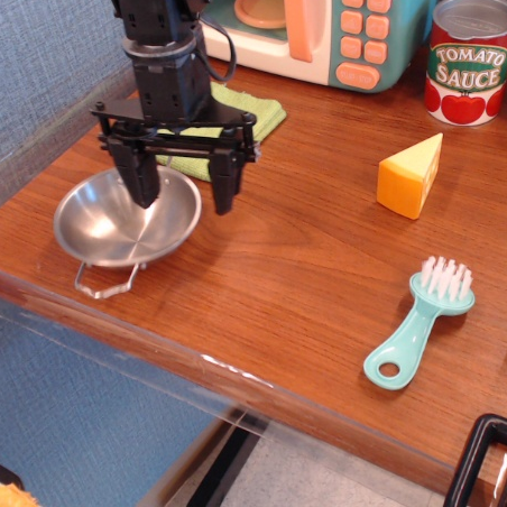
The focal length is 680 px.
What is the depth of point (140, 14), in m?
0.36
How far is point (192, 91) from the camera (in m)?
0.40
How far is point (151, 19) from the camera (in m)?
0.36
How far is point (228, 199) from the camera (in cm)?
42.3
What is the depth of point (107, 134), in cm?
42.3
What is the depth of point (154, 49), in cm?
36.8
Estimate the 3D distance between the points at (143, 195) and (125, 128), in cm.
4.7
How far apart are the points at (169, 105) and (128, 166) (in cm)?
5.4
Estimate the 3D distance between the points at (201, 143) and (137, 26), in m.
0.08
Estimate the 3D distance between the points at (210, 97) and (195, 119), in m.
0.03
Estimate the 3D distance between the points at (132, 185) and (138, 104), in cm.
5.1
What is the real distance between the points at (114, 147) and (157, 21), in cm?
8.8
